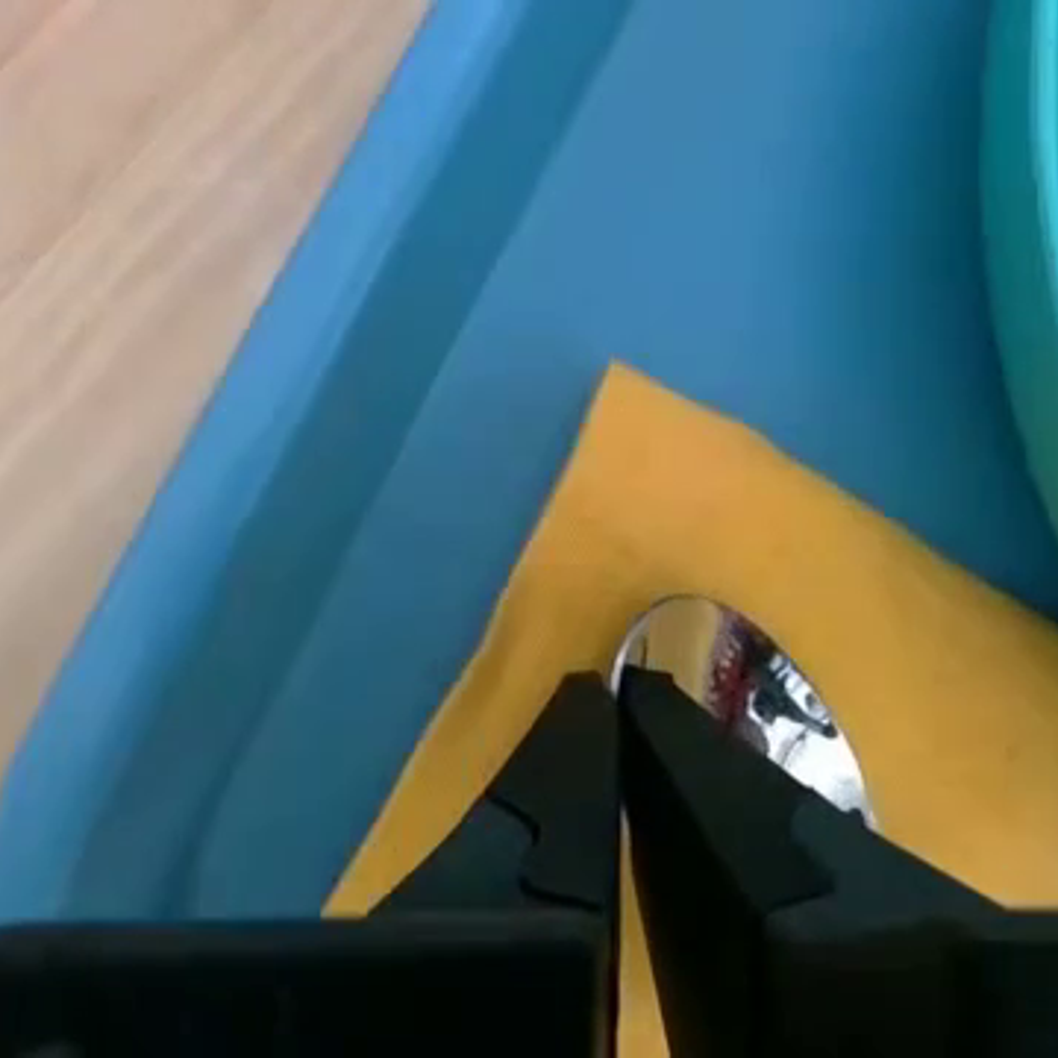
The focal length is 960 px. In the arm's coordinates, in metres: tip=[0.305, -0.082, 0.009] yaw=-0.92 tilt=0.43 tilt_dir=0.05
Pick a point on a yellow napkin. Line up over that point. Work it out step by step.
Yellow napkin: pixel (747, 559)
Spot straight below the gripper: (585, 695)
Error right in the picture ≈ 0.020 m
Error up in the picture ≈ 0.016 m
Picture right, in the arm's axes = (cos(yaw), sin(yaw)) = (cos(-0.92), sin(-0.92)) = (0.606, -0.796)
Picture up, in the arm's axes = (-sin(yaw), cos(yaw)) = (0.796, 0.606)
Move = error right · picture right + error up · picture up = 0.020 · (0.606, -0.796) + 0.016 · (0.796, 0.606) = (0.025, -0.006) m
Goal = tip + move = (0.305, -0.082) + (0.025, -0.006) = (0.330, -0.088) m
Length of the move = √(0.025² + (-0.006)²) = 0.026 m
Lined up before the move (within 0.02 m)? 0.026 ≥ 0.02, so no
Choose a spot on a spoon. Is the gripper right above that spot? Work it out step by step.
Spoon: pixel (762, 706)
Spot straight below the gripper: (585, 695)
Error right in the picture ≈ 0.019 m
Error up in the picture ≈ 0.000 m
Picture right, in the arm's axes = (cos(yaw), sin(yaw)) = (cos(-0.92), sin(-0.92)) = (0.606, -0.796)
Picture up, in the arm's axes = (-sin(yaw), cos(yaw)) = (0.796, 0.606)
Move = error right · picture right + error up · picture up = 0.019 · (0.606, -0.796) + 0.000 · (0.796, 0.606) = (0.012, -0.015) m
Goal = tip + move = (0.305, -0.082) + (0.012, -0.015) = (0.317, -0.097) m
Length of the move = √(0.012² + (-0.015)²) = 0.019 m
Lined up (within 0.02 m)? 0.019 < 0.02, so yes
